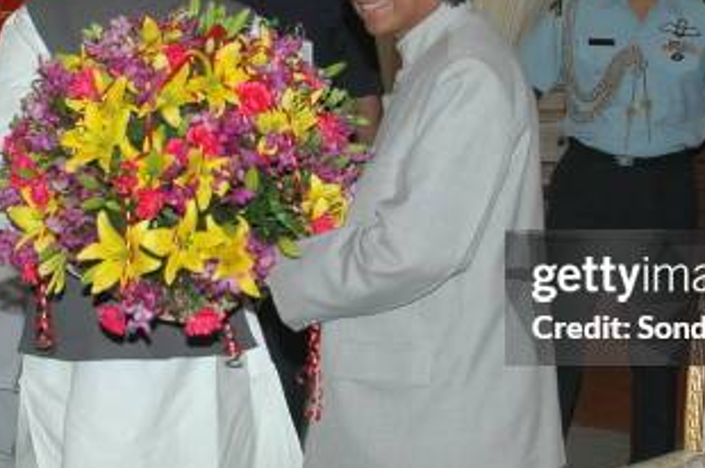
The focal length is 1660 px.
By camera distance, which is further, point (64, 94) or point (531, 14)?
point (531, 14)

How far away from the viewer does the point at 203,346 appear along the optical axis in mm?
2627

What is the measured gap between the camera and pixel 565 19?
15.2ft

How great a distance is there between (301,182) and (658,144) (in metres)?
2.20

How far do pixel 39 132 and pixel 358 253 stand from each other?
0.49m

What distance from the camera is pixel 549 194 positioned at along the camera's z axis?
469 centimetres

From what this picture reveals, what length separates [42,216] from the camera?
2.37 m

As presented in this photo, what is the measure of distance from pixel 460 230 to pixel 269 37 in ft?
1.35

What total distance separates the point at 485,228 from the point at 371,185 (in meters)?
0.18

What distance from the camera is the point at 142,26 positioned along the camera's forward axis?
2.44m

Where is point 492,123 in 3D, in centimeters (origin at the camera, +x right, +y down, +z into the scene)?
(21, -16, 244)

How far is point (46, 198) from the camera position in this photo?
2.37 metres

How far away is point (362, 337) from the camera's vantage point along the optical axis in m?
2.54

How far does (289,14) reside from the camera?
3.98 meters

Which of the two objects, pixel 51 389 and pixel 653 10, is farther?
pixel 653 10

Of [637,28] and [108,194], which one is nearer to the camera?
[108,194]

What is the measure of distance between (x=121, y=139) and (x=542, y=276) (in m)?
0.97

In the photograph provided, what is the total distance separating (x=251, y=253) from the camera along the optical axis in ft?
7.98

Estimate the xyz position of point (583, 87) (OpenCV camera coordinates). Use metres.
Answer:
(0.64, -0.41, 4.57)

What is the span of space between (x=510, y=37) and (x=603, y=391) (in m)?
1.31

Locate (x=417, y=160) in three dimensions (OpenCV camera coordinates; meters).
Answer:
(0.09, -0.11, 2.43)
